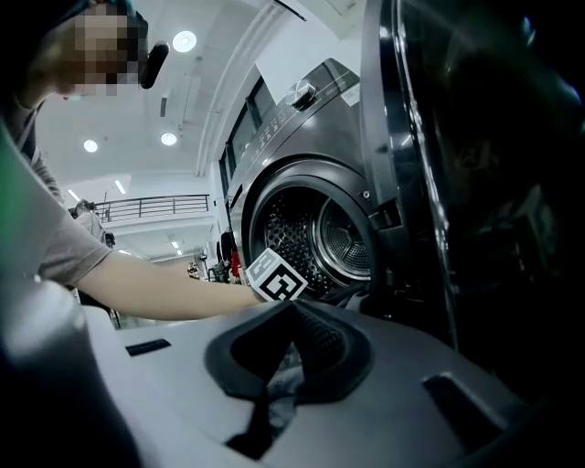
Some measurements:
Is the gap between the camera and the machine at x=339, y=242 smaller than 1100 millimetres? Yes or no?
Yes
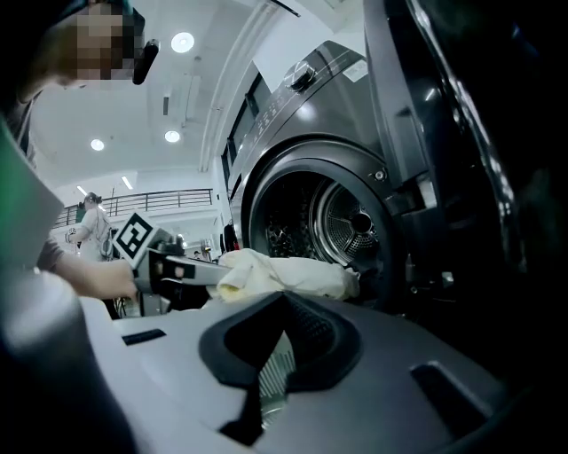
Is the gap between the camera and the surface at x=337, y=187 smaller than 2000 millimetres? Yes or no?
Yes
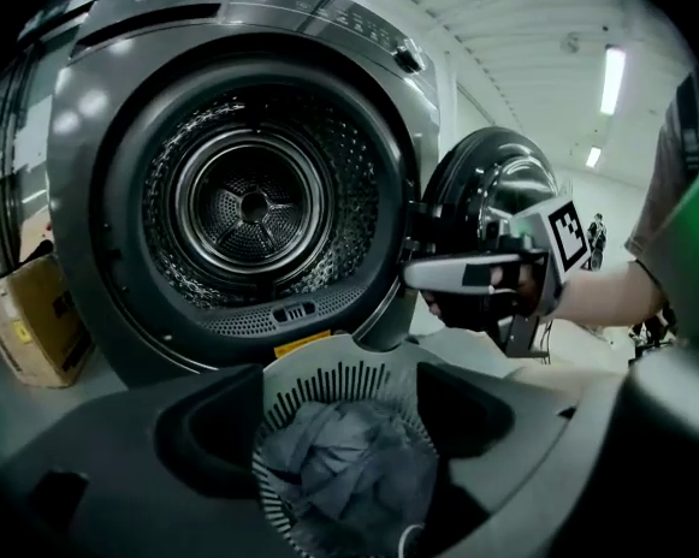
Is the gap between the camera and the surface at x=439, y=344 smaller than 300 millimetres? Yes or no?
No
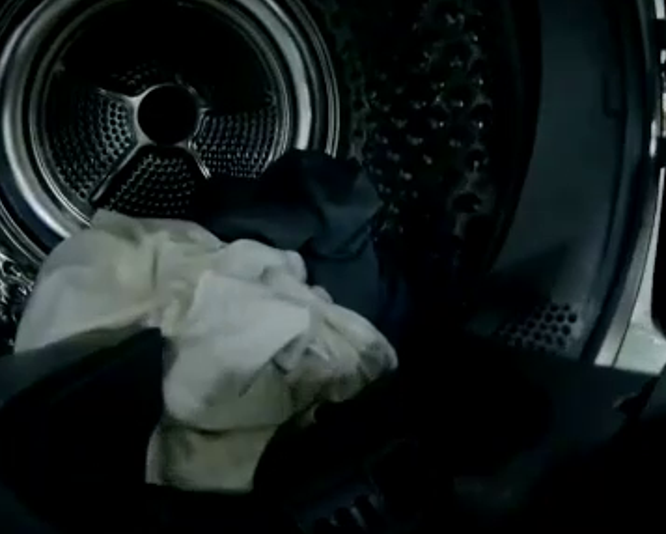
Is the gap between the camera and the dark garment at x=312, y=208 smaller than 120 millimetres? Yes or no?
No
